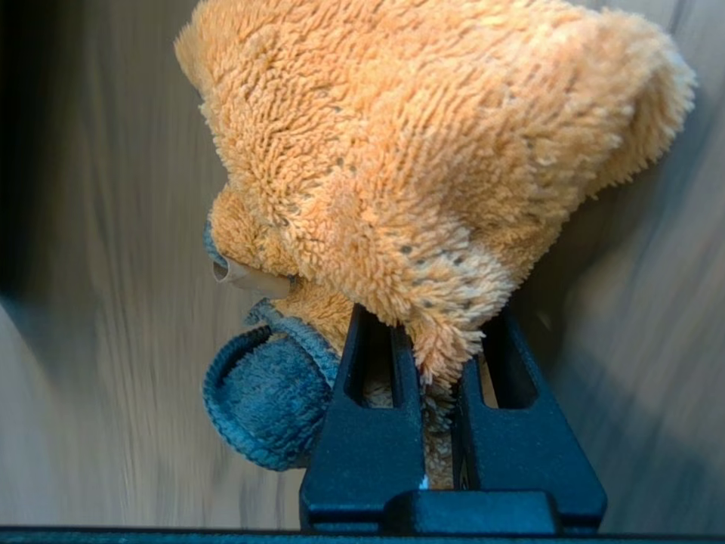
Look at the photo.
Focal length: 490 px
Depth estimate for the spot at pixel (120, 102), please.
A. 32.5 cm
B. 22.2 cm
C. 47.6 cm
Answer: B
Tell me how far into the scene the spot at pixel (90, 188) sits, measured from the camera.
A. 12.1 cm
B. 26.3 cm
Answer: B
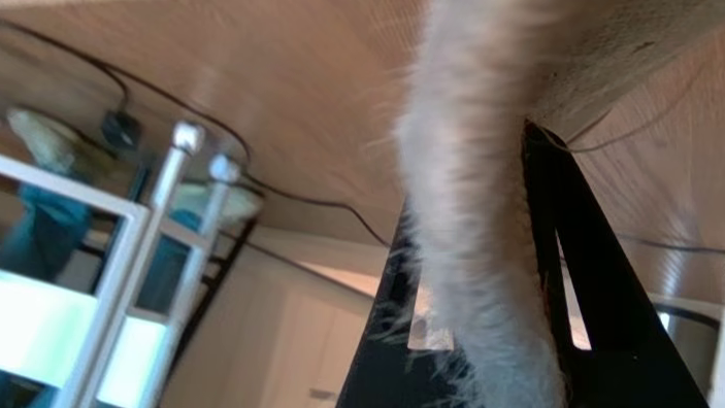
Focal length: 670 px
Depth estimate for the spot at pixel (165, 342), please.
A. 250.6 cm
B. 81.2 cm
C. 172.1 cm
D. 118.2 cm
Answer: D
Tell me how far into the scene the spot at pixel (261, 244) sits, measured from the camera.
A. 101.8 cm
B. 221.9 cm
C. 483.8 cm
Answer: B
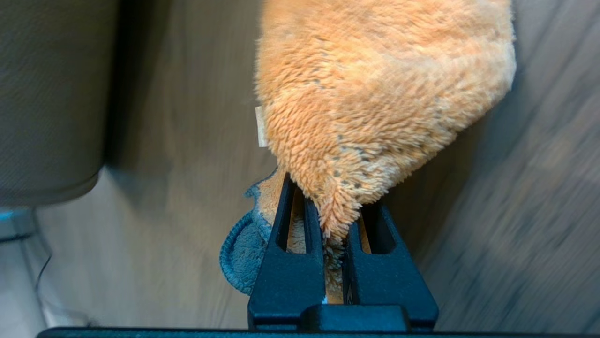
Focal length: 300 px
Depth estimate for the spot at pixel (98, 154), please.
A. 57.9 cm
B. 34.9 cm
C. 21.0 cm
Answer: B
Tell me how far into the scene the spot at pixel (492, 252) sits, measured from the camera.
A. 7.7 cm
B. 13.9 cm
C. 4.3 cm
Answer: B
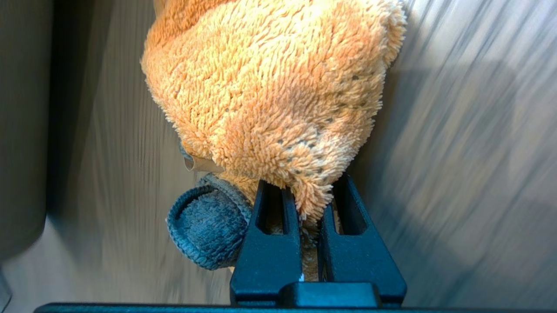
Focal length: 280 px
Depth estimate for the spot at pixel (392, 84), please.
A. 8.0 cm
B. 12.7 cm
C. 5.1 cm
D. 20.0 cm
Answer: B
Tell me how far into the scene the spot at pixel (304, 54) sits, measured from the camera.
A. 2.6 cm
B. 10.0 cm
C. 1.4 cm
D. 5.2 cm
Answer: B
